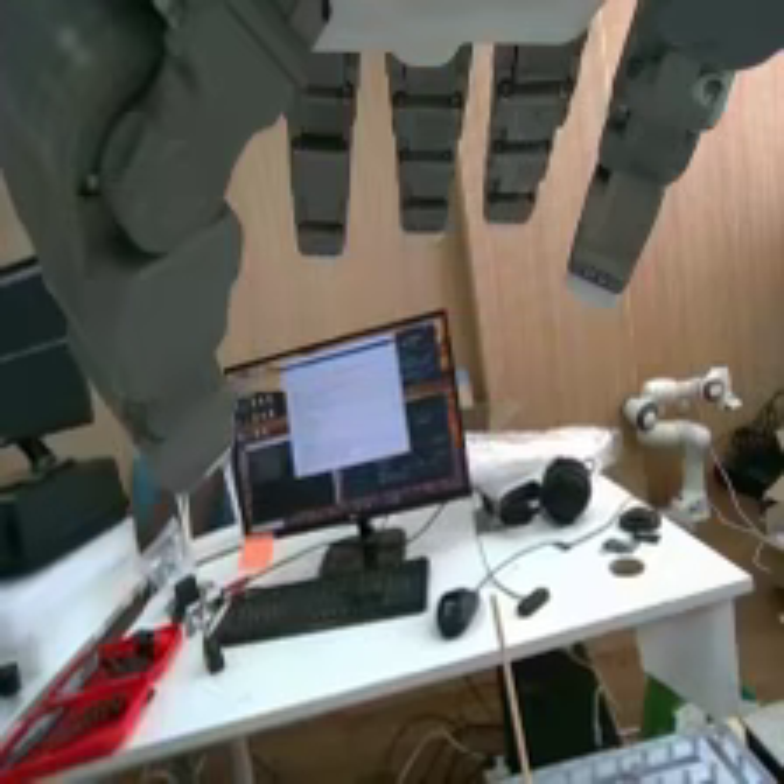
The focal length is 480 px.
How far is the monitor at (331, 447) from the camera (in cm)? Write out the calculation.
Real size ~ 52.6 cm
Opposite edges: (237, 461), (459, 429)
Apparent size = sqrt((459 - 237)**2 + (461 - 429)**2) = 224 px
Depth = focal length * real size / apparent size = 480 * 52.6 / 224 = 112.7 cm
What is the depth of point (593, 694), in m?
1.02
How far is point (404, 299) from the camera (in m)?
2.85
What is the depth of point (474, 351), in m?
2.89
